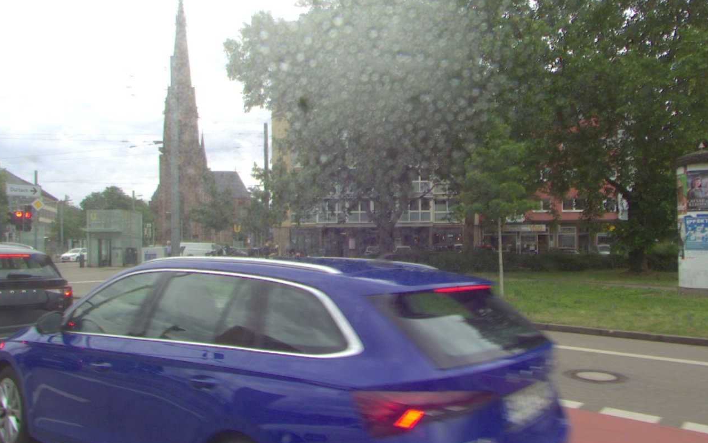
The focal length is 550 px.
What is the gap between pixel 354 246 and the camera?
2103 inches

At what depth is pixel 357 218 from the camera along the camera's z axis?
5232cm

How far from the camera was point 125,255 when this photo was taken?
42669 mm

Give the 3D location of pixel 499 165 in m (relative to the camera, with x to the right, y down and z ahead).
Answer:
(4.16, -1.55, 15.63)

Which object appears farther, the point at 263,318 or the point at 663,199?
the point at 663,199

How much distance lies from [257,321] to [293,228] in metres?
40.0

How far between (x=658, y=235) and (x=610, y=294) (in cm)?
953

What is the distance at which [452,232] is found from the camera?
173 ft

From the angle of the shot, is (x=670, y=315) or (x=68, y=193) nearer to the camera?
(x=670, y=315)

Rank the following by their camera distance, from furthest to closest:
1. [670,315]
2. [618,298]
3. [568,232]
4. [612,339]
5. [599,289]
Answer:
[568,232], [599,289], [618,298], [670,315], [612,339]

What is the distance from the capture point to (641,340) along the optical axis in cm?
942

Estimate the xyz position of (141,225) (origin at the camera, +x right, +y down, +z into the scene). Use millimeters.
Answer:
(-17545, 332, 45604)

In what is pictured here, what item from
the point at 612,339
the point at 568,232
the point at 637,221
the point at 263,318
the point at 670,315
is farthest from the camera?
the point at 568,232

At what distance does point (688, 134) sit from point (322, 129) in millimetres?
20679

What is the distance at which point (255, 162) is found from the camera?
21.4m

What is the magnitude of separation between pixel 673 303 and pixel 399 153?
56.8 feet

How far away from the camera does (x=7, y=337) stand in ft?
14.0

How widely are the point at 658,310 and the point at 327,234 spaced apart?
41564 mm

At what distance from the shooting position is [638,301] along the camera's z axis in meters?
15.6

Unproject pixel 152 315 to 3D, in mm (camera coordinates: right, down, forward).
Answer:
(-1162, 522, 3155)

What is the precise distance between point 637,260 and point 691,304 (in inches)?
546

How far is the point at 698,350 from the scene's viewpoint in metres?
8.49

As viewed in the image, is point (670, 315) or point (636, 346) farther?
point (670, 315)
